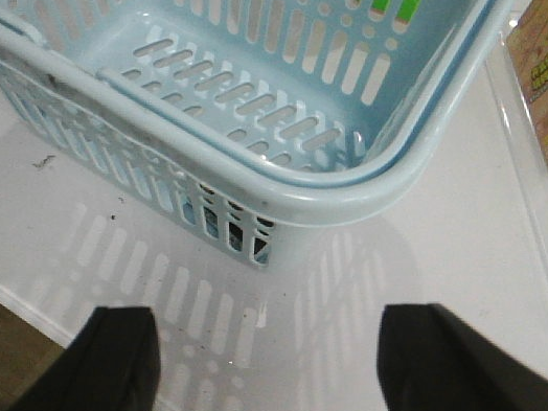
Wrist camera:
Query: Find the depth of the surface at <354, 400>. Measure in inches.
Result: Depth: 13.8 in.
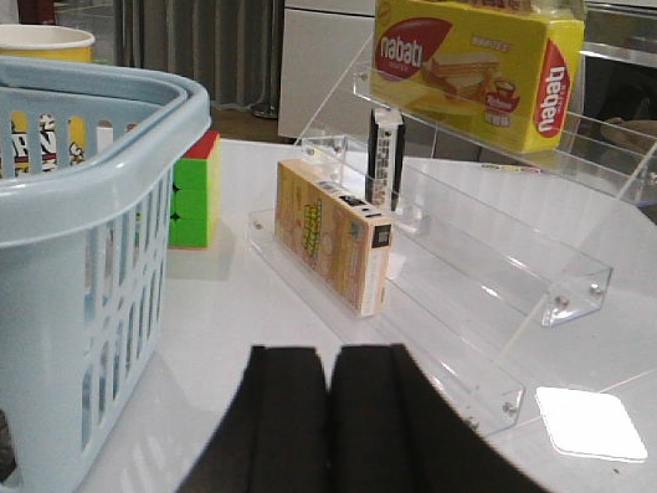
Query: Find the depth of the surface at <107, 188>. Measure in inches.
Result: Depth: 8.8 in.
